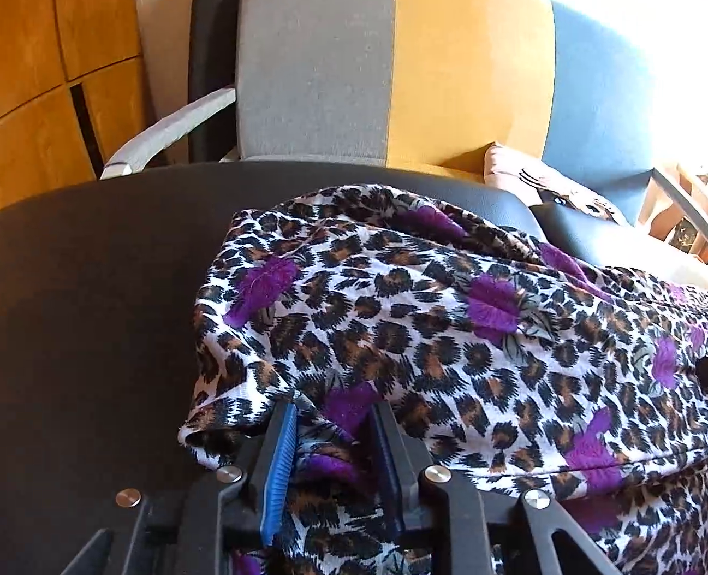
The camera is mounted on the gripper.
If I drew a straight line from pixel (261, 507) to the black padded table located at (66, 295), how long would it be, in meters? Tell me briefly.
They're about 0.282 m apart.
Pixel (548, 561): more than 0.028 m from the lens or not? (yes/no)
Yes
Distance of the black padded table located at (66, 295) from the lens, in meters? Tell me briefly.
It's 0.216 m away.
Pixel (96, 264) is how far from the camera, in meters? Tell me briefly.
Estimated at 0.243 m.
